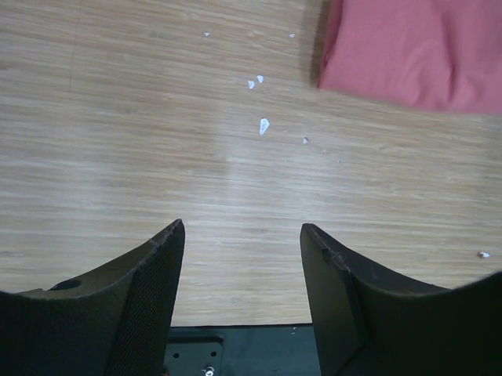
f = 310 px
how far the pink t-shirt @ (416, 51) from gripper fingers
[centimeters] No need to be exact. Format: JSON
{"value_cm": 24}
